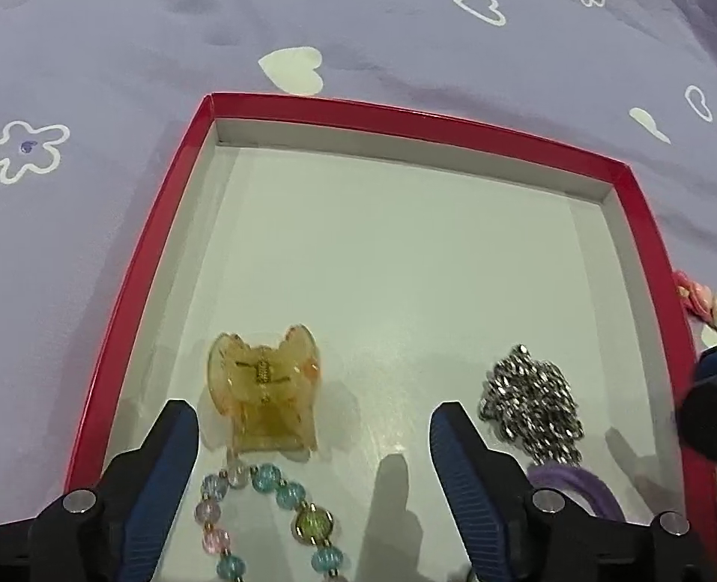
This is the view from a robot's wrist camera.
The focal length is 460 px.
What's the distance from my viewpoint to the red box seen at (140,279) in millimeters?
140 mm.

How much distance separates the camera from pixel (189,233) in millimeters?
172 mm.

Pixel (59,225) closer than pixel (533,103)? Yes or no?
Yes.

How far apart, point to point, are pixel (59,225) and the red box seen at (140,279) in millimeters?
50 mm.

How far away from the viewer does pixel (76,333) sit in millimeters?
135 mm.

